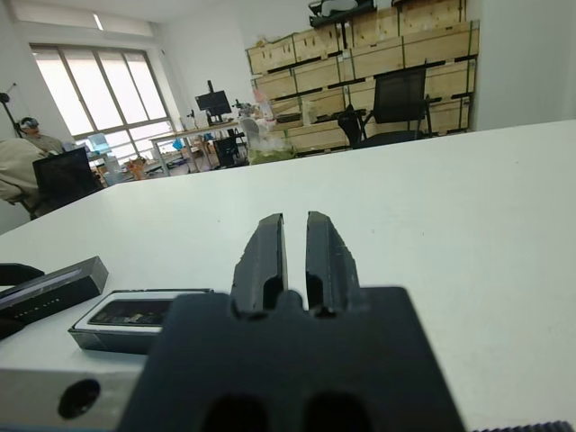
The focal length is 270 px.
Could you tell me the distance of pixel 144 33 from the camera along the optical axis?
13.301 ft

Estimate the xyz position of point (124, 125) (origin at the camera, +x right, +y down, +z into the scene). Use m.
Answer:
(-2.658, -1.625, 4.092)

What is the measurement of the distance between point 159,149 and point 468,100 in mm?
3398

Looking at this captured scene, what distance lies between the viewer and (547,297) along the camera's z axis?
6.59 inches

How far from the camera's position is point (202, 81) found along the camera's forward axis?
406.0 centimetres

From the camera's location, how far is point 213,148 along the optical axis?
3.642 meters

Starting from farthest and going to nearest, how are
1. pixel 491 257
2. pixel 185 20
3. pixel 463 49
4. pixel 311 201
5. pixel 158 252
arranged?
pixel 185 20, pixel 463 49, pixel 311 201, pixel 158 252, pixel 491 257

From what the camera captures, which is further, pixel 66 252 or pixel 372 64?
pixel 372 64

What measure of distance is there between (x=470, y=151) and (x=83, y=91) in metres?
4.827

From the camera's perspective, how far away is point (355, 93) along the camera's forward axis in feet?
7.863

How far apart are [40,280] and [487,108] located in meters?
2.625

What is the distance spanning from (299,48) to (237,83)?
1.756 metres

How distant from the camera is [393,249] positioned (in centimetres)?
25.0

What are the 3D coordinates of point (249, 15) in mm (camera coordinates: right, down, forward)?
(-459, -2076, 2553)

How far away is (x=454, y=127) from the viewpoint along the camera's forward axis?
2.270 m

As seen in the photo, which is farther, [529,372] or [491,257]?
[491,257]

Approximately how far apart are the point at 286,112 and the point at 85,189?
6.115ft

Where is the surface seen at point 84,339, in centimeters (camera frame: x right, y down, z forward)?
(-16.5, 8.4, 20.4)

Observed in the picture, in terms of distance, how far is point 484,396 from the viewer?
0.125 m

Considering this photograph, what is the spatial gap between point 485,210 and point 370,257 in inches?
5.71

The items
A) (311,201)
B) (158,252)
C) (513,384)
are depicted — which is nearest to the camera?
(513,384)

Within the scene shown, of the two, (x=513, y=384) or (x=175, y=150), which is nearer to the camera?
(x=513, y=384)

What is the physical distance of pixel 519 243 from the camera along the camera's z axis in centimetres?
22.1
